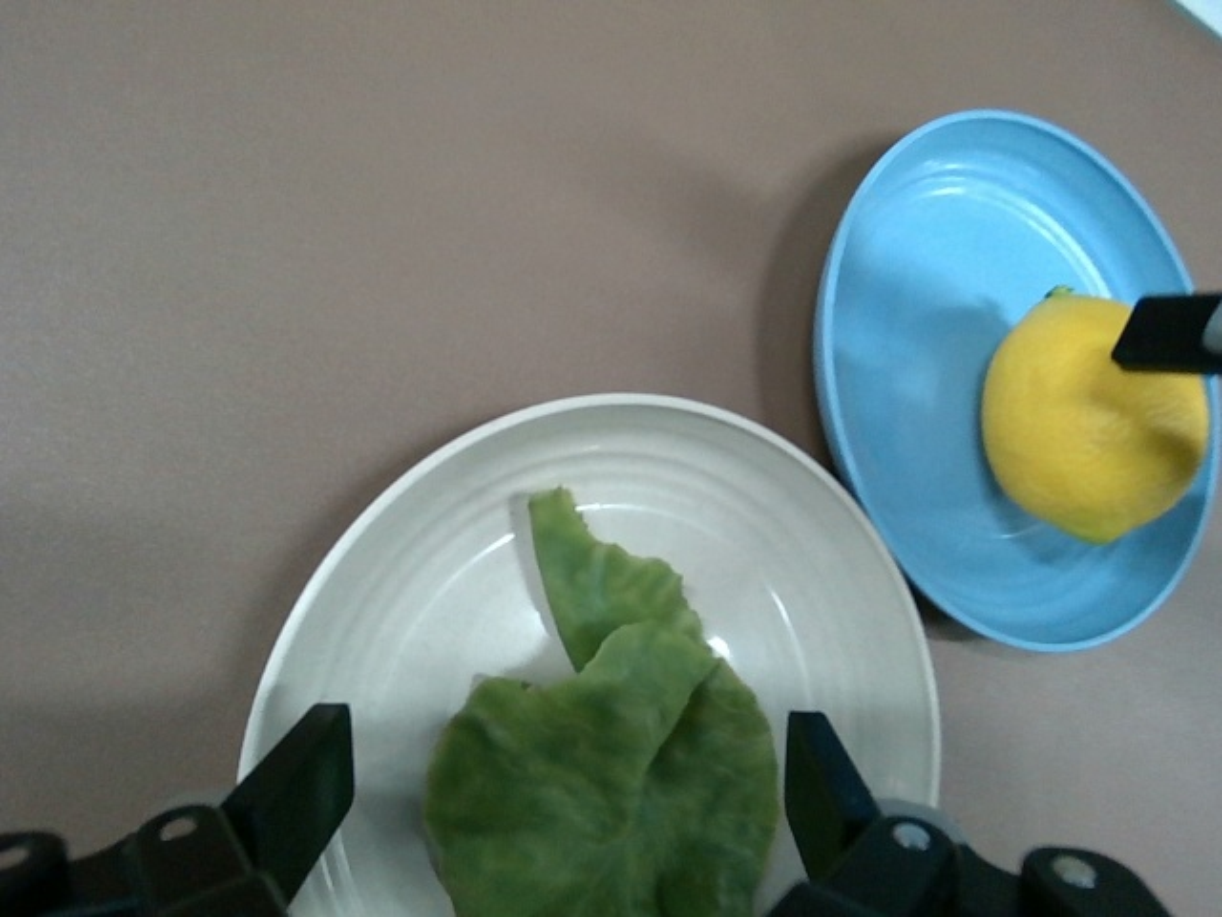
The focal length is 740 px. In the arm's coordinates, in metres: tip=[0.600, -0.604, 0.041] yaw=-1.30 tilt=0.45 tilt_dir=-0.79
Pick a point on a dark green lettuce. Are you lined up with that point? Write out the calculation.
Dark green lettuce: at (608, 791)
Going straight down, the gripper lands at: (535, 722)
Offset right in the picture ≈ 0.020 m
Offset up in the picture ≈ -0.019 m
Picture right, in the arm's axes = (cos(yaw), sin(yaw)) = (cos(-1.30), sin(-1.30)) = (0.267, -0.964)
Picture up, in the arm's axes = (-sin(yaw), cos(yaw)) = (0.964, 0.267)
Move = offset right * picture right + offset up * picture up = 0.020 * (0.267, -0.964) + (-0.019) * (0.964, 0.267) = (-0.013, -0.024) m
Target = tip + move = (0.600, -0.604) + (-0.013, -0.024) = (0.587, -0.628) m
Length of the move = sqrt((-0.013)^2 + (-0.024)^2) = 0.027 m
Lined up (within 0.02 m)? 0.027 >= 0.02, so no
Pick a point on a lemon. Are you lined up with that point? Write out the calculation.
Lemon: at (1096, 444)
Going straight down, the gripper lands at: (535, 722)
Offset right in the picture ≈ 0.173 m
Offset up in the picture ≈ 0.074 m
Picture right, in the arm's axes = (cos(yaw), sin(yaw)) = (cos(-1.30), sin(-1.30)) = (0.267, -0.964)
Picture up, in the arm's axes = (-sin(yaw), cos(yaw)) = (0.964, 0.267)
Move = offset right * picture right + offset up * picture up = 0.173 * (0.267, -0.964) + 0.074 * (0.964, 0.267) = (0.118, -0.147) m
Target = tip + move = (0.600, -0.604) + (0.118, -0.147) = (0.718, -0.751) m
Length of the move = sqrt(0.118^2 + (-0.147)^2) = 0.189 m
Lined up (within 0.02 m)? 0.189 >= 0.02, so no
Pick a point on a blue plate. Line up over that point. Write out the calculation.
Blue plate: at (990, 209)
Going straight down, the gripper lands at: (535, 722)
Offset right in the picture ≈ 0.190 m
Offset up in the picture ≈ 0.177 m
Picture right, in the arm's axes = (cos(yaw), sin(yaw)) = (cos(-1.30), sin(-1.30)) = (0.267, -0.964)
Picture up, in the arm's axes = (-sin(yaw), cos(yaw)) = (0.964, 0.267)
Move = offset right * picture right + offset up * picture up = 0.190 * (0.267, -0.964) + 0.177 * (0.964, 0.267) = (0.221, -0.136) m
Target = tip + move = (0.600, -0.604) + (0.221, -0.136) = (0.821, -0.740) m
Length of the move = sqrt(0.221^2 + (-0.136)^2) = 0.259 m
Lined up before the move (within 0.02 m)? 0.259 >= 0.02, so no
